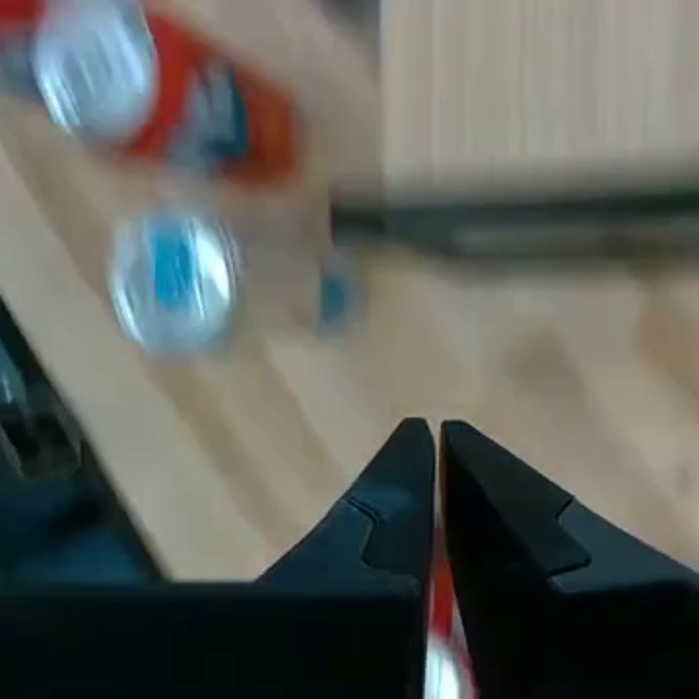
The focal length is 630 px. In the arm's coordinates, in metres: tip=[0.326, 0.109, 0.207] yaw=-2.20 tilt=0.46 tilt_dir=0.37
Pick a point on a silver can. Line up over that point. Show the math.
Silver can: at (177, 251)
Where the gripper would land: (577, 334)
Offset right in the image ~ -0.119 m
Offset up in the image ~ 0.037 m
Image right, in the arm's axes = (cos(yaw), sin(yaw)) = (cos(-2.20), sin(-2.20)) = (-0.589, -0.808)
Image up, in the arm's axes = (-sin(yaw), cos(yaw)) = (0.808, -0.589)
Move = offset right * image right + offset up * image up = -0.119 * (-0.589, -0.808) + 0.037 * (0.808, -0.589) = (0.100, 0.074) m
Goal = tip + move = (0.326, 0.109) + (0.100, 0.074) = (0.426, 0.183) m
Distance to move = sqrt(0.100**2 + 0.074**2) = 0.124 m
Already lined up (within 0.02 m)? 0.124 >= 0.02, so no
